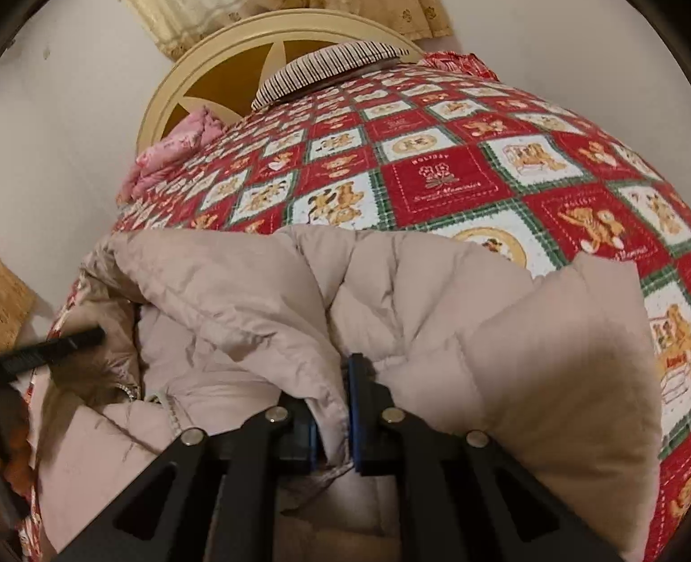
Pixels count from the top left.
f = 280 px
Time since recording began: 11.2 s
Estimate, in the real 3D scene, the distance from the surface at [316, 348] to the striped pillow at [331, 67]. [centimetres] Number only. 91
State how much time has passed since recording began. 11.2 seconds have passed since recording began.
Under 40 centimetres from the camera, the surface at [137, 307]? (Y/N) Y
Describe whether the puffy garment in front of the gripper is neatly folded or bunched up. The puffy garment is bunched up.
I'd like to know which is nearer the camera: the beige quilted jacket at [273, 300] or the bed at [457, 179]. beige quilted jacket
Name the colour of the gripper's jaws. Black
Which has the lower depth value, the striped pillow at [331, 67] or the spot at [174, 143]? striped pillow
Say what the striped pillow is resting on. The striped pillow is on the bed, near the headboard.
